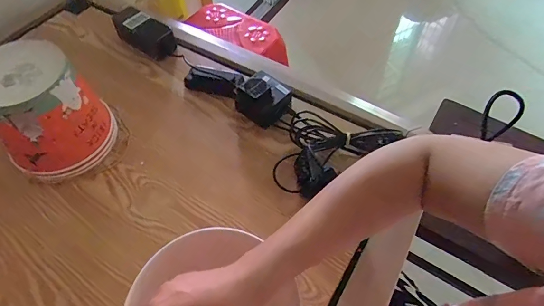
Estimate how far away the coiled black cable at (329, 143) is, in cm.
57.0
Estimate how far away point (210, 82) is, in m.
0.656
